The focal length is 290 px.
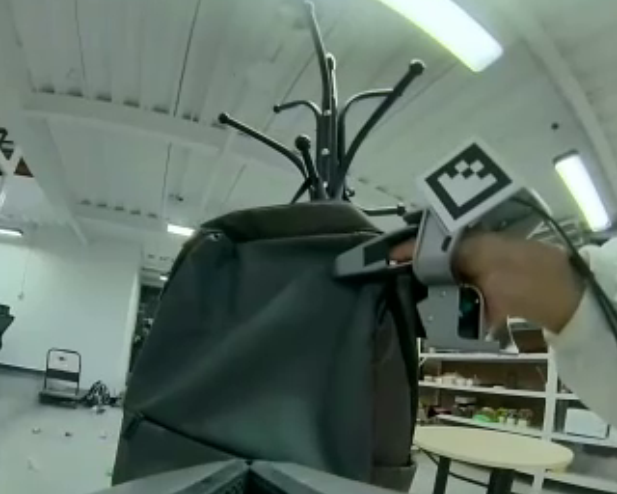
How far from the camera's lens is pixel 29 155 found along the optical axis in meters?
1.98

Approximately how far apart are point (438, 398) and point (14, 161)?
4.94 m

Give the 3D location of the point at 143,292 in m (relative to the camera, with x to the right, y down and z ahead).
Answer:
(-2.604, 0.634, 4.110)

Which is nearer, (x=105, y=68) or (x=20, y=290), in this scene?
(x=105, y=68)

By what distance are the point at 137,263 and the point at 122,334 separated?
3.826ft

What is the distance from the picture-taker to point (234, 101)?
6.917 feet

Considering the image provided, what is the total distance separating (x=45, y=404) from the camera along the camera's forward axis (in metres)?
2.42

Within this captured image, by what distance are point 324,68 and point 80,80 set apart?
2.23 m

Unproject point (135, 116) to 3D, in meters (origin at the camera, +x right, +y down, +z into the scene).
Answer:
(-1.258, -1.083, 2.006)

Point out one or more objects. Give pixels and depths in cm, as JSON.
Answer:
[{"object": "bag", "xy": [265, 344], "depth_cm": 24.8}]

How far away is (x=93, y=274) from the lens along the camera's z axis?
12.004 ft

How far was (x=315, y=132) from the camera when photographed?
7.874 feet

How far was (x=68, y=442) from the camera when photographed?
1.64 meters

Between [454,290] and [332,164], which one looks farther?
[332,164]

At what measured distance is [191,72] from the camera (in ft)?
6.04

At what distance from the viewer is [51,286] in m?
3.28

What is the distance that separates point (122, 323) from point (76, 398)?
4.397ft

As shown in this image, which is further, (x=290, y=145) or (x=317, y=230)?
(x=290, y=145)
